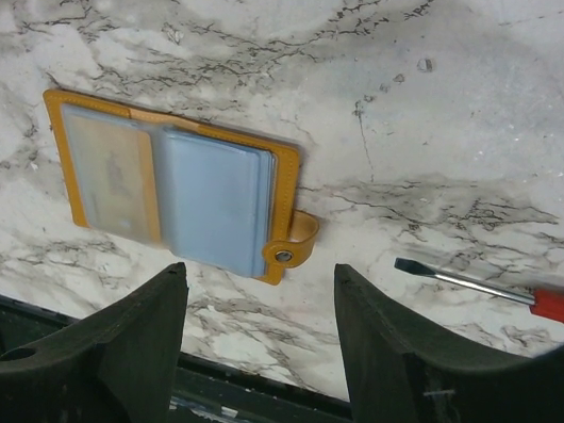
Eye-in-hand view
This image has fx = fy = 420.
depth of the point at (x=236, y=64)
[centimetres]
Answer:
Roughly 20.7 cm.
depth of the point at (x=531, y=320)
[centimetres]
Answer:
Roughly 24.0 cm.
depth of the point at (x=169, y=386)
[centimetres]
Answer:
Roughly 12.2 cm.
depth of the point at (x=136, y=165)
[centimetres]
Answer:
Roughly 25.1 cm.
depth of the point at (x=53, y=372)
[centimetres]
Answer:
Roughly 6.0 cm.
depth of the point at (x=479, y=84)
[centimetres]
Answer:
Roughly 17.9 cm.
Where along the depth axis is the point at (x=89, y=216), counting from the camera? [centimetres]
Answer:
Roughly 29.3 cm.
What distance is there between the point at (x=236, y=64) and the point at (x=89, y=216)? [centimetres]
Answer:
Roughly 16.2 cm.
